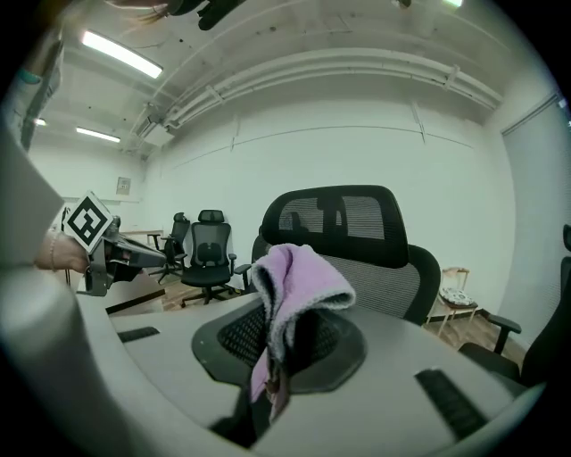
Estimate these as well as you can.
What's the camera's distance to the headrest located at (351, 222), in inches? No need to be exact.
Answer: 11
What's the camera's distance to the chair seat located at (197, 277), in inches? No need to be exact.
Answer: 47
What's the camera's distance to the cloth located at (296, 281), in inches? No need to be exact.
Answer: 3
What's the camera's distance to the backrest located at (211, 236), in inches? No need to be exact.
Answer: 64
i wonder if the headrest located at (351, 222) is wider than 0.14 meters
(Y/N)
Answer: Y
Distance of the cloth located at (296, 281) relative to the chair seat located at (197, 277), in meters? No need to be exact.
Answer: 1.52
